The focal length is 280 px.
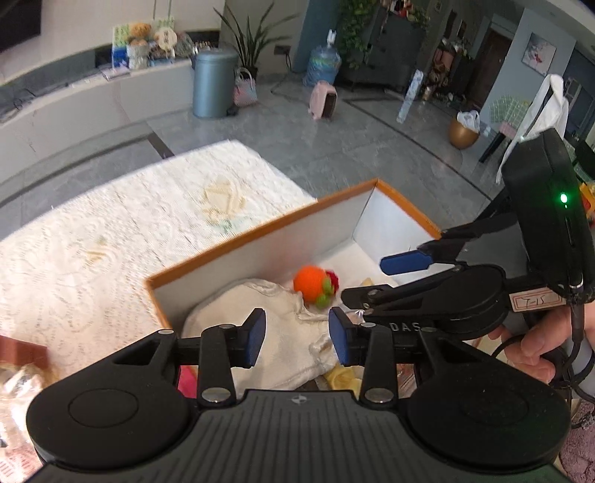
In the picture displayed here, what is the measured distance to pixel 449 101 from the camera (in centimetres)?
368.9

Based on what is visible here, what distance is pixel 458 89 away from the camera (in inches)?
149.79

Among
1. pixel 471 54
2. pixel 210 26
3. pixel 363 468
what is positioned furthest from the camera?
pixel 471 54

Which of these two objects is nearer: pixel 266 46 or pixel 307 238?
pixel 307 238

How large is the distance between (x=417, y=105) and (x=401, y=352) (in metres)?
3.39

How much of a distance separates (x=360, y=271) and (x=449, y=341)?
0.30 metres

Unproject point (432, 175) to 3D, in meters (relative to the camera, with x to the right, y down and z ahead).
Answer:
(0.839, -0.462, 1.566)

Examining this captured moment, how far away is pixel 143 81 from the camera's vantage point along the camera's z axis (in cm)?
112.9

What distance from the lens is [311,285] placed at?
29.4 cm

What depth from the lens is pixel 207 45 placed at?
4.575 feet

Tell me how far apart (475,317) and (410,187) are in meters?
1.42

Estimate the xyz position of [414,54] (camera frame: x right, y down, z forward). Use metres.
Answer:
(1.363, -2.301, 2.483)

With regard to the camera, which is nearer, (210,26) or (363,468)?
(363,468)

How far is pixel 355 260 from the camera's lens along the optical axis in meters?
0.38

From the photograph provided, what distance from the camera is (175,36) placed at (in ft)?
3.85

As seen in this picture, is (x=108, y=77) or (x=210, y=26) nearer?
(x=108, y=77)

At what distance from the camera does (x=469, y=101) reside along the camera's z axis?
158.71 inches

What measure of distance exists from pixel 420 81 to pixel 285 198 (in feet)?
10.77

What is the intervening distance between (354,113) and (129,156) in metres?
1.60

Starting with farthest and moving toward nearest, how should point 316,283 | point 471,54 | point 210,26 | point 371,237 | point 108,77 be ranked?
point 471,54 → point 210,26 → point 108,77 → point 371,237 → point 316,283

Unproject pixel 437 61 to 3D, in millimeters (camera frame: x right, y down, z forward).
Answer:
(2262, -3074, 3357)

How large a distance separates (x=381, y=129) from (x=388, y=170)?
598mm

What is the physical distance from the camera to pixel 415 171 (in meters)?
1.54
